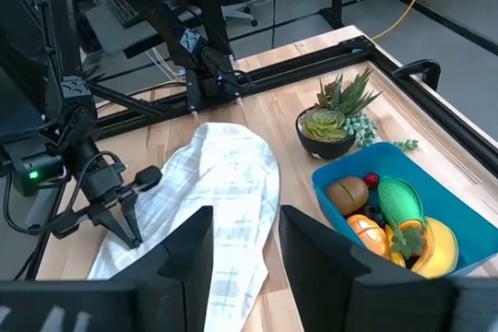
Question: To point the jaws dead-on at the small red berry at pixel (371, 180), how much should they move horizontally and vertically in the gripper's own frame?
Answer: 21.0 centimetres right; 11.9 centimetres down

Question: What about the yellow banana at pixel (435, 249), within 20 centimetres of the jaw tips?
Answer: nope

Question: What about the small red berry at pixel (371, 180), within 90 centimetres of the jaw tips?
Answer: yep

